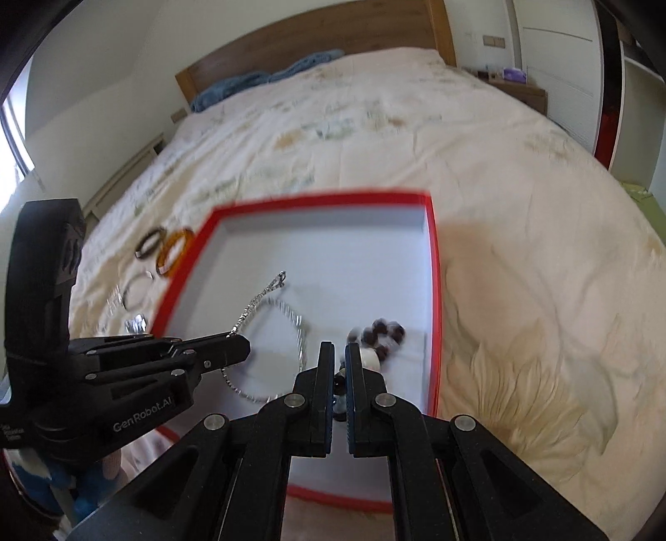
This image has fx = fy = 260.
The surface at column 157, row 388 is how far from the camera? Maybe 3.3 in.
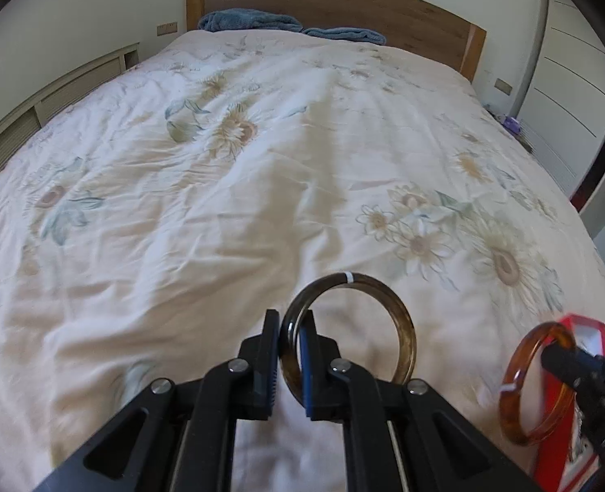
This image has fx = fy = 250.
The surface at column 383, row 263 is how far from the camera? Maybe 7.6 in.
